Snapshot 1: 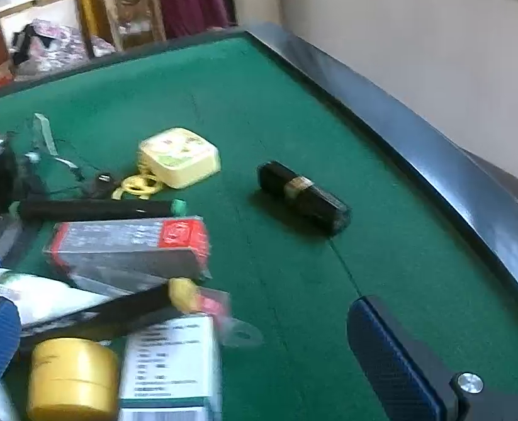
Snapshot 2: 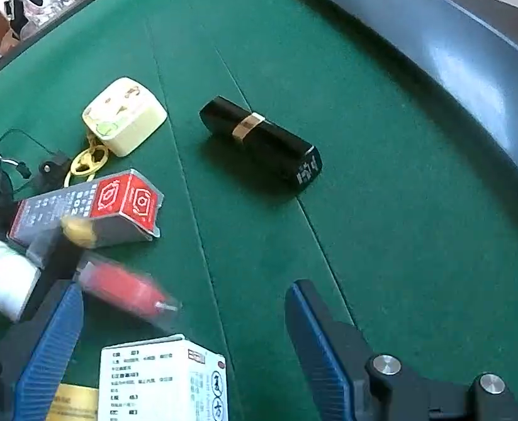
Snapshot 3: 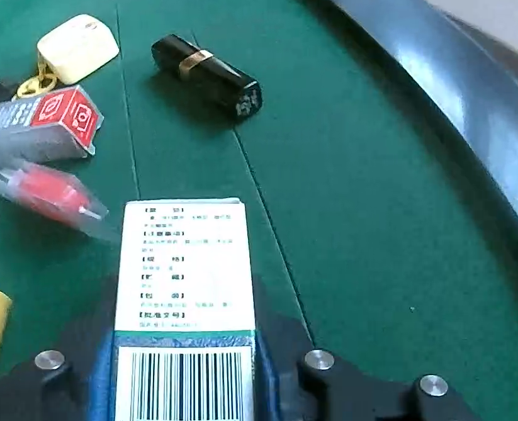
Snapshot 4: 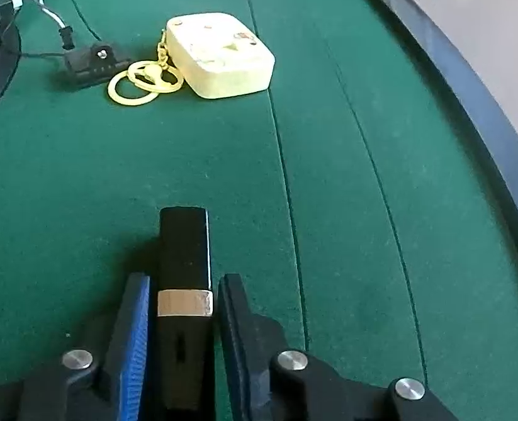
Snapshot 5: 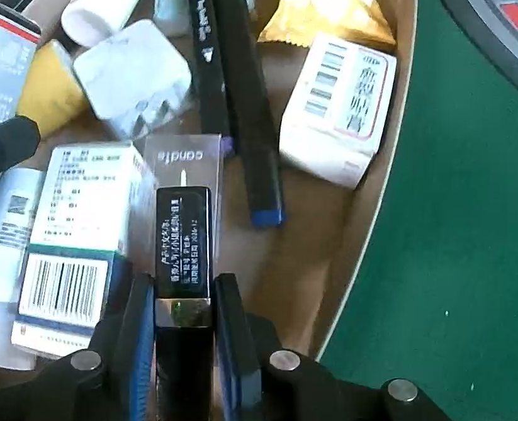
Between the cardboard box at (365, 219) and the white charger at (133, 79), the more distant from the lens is the white charger.
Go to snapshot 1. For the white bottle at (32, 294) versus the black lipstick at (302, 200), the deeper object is the black lipstick.
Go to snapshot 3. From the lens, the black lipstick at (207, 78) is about 17.4 cm away.
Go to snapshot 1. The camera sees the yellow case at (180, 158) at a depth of 28.2 cm.
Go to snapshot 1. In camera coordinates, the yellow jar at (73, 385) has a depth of 13.3 cm.
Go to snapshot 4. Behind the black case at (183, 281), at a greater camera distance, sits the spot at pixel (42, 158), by 3.5 cm.
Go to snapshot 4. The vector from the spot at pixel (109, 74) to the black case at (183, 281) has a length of 12.5 cm.
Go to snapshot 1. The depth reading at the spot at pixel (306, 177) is 28.3 cm.
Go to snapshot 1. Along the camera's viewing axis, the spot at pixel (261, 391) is 16.1 cm out.
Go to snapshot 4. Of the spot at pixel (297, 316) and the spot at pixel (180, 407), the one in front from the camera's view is the spot at pixel (180, 407).
